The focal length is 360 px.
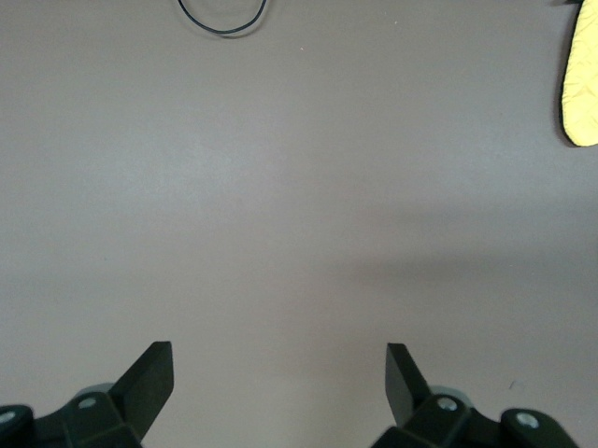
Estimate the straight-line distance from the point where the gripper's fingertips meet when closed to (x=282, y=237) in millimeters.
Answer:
453

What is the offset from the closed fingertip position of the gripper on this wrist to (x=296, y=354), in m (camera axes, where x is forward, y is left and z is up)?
(0.471, -0.001, -0.160)

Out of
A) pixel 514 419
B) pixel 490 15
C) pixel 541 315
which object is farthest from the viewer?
pixel 541 315

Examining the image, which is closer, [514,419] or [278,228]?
[514,419]

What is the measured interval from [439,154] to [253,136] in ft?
1.011

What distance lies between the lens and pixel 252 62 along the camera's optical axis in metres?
0.587

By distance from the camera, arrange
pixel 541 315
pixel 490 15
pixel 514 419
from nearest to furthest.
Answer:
pixel 514 419
pixel 490 15
pixel 541 315

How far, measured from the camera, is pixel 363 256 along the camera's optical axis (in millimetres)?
615

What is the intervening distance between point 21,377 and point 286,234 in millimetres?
550

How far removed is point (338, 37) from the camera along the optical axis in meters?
0.580

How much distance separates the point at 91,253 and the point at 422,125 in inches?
23.78

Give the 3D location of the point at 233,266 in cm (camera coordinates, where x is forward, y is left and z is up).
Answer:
(62.2, 11.8, -6.6)

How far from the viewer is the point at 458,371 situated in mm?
633

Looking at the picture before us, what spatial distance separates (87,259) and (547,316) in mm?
804

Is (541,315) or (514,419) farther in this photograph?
(541,315)

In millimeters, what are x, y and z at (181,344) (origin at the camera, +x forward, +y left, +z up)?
(639, 213, -207)

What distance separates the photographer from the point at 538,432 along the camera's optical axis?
0.091 m

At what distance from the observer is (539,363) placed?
62.9cm

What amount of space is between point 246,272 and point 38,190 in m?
0.382

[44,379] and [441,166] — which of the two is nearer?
[441,166]

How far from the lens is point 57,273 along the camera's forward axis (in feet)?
2.068

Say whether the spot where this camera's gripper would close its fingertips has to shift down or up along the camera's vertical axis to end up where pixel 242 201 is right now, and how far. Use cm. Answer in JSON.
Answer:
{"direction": "up", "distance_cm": 10.8}

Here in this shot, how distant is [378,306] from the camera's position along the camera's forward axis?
2.047 feet

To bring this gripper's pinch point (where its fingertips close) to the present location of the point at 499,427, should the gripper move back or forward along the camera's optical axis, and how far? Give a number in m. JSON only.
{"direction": "back", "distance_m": 0.064}

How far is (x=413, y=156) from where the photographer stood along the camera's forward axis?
59.7 centimetres

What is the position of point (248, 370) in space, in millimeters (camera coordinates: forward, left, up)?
(641, 96, -252)

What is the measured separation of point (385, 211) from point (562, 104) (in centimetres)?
32.7
